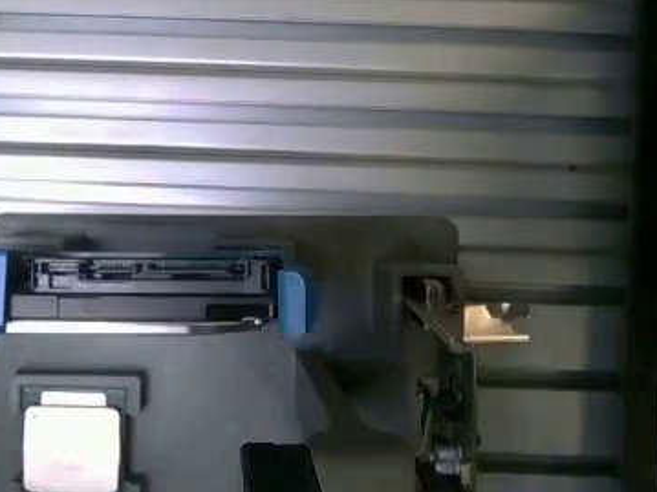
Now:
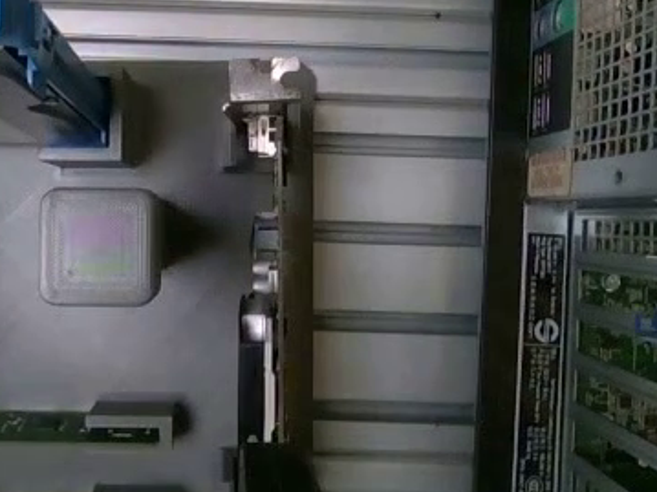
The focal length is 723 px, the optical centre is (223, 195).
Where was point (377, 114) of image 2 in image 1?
[516, 263]
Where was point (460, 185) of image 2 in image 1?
[597, 331]
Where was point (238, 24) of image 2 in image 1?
[382, 176]
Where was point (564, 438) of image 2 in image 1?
out of view
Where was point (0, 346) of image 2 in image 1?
out of view
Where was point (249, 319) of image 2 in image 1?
out of view
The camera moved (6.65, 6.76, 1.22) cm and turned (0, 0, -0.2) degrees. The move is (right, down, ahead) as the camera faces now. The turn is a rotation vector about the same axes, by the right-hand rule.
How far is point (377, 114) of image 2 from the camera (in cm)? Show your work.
Match in image 1: (516, 263)
Lens distortion: small
Corrected for the turn = (516, 263) rotated by (0, 0, 0.2) degrees = (516, 264)
Disparity in y = 264 - 114 = 150 px
Pixels from centre = 264 - 195 = 69 px
Depth = (focal length * move down - pixels from centre * move ahead) / disparity = (723 * 6.76 - 69 * 1.22) / 150 = (4887.48 - 84.18) / 150 = 4803.3 / 150 = 32.0 cm
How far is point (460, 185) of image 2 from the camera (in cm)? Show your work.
Match in image 1: (597, 331)
Lens distortion: small
Corrected for the turn = (597, 331) rotated by (0, 0, 0.2) degrees = (597, 332)
Disparity in y = 332 - 185 = 147 px
Pixels from centre = 332 - 195 = 137 px
Depth = (focal length * move down - pixels from centre * move ahead) / disparity = (723 * 6.76 - 137 * 1.22) / 147 = (4887.48 - 167.14) / 147 = 4720.34 / 147 = 32.1 cm
